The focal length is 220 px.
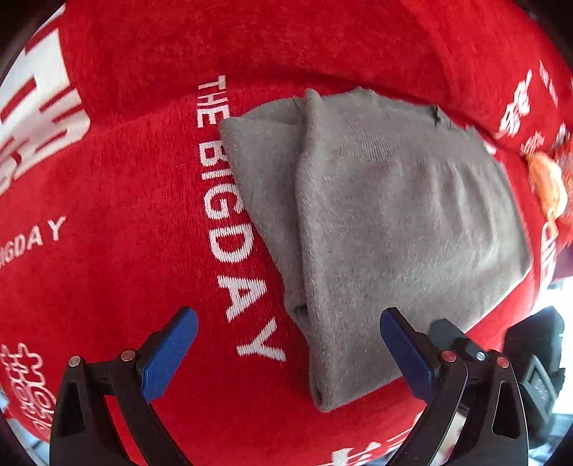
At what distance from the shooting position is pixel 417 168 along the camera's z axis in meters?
0.196

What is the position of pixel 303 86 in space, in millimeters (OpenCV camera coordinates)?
(17, -170, 199)

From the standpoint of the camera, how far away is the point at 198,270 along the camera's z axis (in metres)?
0.153

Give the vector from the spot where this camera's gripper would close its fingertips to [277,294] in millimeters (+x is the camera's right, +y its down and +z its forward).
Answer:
(-7, 2, 27)

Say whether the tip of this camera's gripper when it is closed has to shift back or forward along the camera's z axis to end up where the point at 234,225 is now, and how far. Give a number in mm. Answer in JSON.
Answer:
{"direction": "forward", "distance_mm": 31}

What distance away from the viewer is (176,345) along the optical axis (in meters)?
0.085

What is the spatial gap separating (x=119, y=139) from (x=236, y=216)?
16.4 centimetres

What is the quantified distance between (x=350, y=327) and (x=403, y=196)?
0.420ft

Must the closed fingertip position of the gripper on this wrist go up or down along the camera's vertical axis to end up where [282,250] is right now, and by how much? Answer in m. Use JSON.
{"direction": "up", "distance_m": 0.030}

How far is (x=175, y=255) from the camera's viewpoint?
6.05 inches

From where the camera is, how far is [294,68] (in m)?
0.186

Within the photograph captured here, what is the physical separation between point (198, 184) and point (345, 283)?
133mm

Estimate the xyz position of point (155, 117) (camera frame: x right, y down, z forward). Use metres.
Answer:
(-0.138, -0.131, 0.174)

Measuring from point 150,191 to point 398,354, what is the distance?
20.6 centimetres

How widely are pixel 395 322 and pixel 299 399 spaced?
112 mm

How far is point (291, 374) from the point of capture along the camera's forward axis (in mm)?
150

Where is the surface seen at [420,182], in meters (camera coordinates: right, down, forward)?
(0.135, -0.062, 0.193)

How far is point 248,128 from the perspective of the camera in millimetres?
164

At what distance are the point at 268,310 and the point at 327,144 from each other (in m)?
0.139

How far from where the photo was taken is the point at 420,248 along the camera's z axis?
6.96 inches

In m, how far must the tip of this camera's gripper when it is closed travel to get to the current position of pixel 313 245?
0.037

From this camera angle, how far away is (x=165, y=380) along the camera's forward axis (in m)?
0.070
